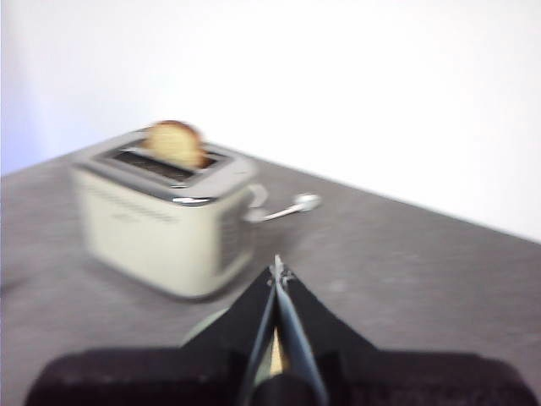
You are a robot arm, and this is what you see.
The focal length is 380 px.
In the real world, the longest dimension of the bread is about 9 cm.
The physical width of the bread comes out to 6 cm.
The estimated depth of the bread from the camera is 53 cm.
